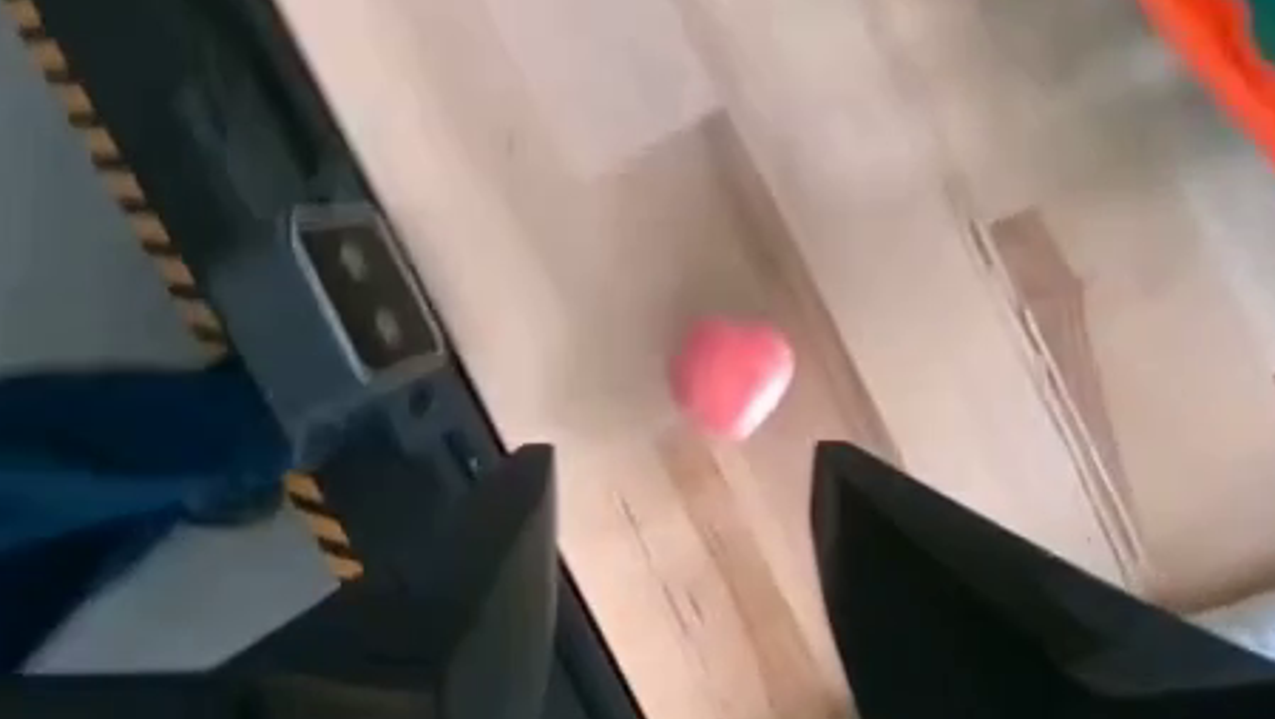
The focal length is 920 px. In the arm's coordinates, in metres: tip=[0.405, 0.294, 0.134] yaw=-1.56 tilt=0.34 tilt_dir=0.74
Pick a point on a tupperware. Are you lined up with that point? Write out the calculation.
Tupperware: at (1273, 69)
Going straight down, the gripper lands at: (759, 354)
Gap right in the image ≈ 0.097 m
Gap up in the image ≈ 0.060 m
Image right, in the arm's axes = (cos(yaw), sin(yaw)) = (cos(-1.56), sin(-1.56)) = (0.011, -1.000)
Image up, in the arm's axes = (-sin(yaw), cos(yaw)) = (1.000, 0.011)
Move = gap right × image right + gap up × image up = 0.097 × (0.011, -1.000) + 0.060 × (1.000, 0.011) = (0.061, -0.096) m
New position = tip + move = (0.405, 0.294) + (0.061, -0.096) = (0.466, 0.198) m
Distance to move = √(0.061² + (-0.096)²) = 0.114 m
Lined up (within 0.02 m)? 0.114 ≥ 0.02, so no
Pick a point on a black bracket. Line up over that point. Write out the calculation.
Black bracket: at (350, 302)
Going straight down, the gripper lands at: (759, 354)
Gap right in the image ≈ -0.091 m
Gap up in the image ≈ 0.012 m
Image right, in the arm's axes = (cos(yaw), sin(yaw)) = (cos(-1.56), sin(-1.56)) = (0.011, -1.000)
Image up, in the arm's axes = (-sin(yaw), cos(yaw)) = (1.000, 0.011)
Move = gap right × image right + gap up × image up = -0.091 × (0.011, -1.000) + 0.012 × (1.000, 0.011) = (0.011, 0.091) m
New position = tip + move = (0.405, 0.294) + (0.011, 0.091) = (0.416, 0.385) m
Distance to move = √(0.011² + 0.091²) = 0.092 m
Lined up to begin with (within 0.02 m)? 0.092 ≥ 0.02, so no
